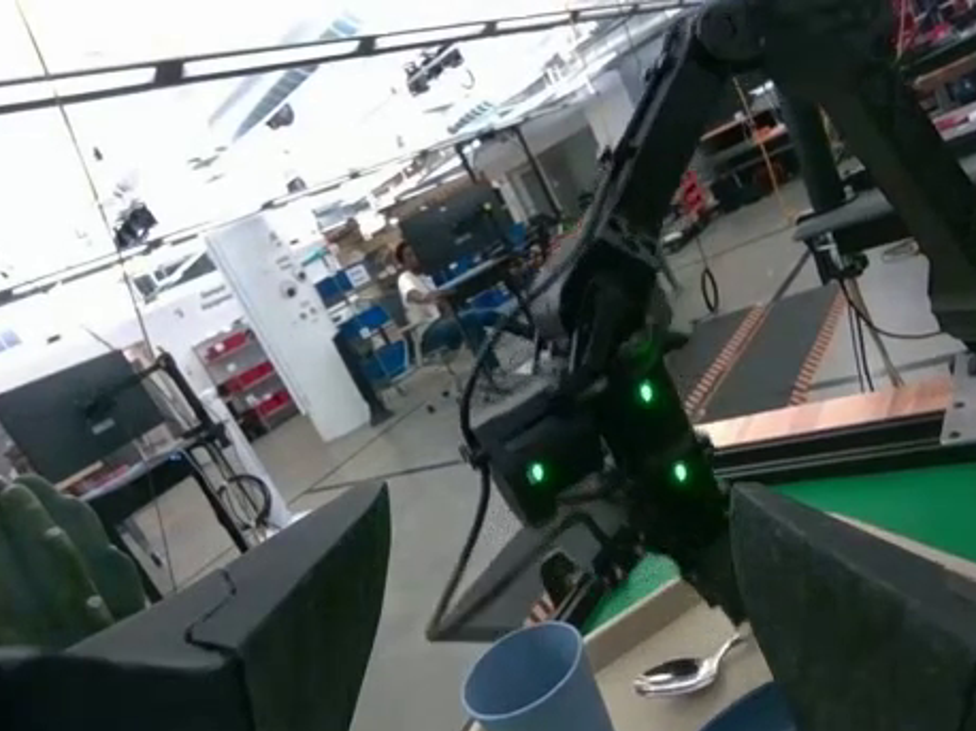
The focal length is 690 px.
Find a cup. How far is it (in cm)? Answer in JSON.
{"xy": [546, 657], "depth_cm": 50.3}
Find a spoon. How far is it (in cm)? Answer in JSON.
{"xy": [685, 674], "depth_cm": 53.3}
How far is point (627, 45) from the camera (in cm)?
512.1
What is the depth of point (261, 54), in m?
3.131
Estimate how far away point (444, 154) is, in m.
5.275
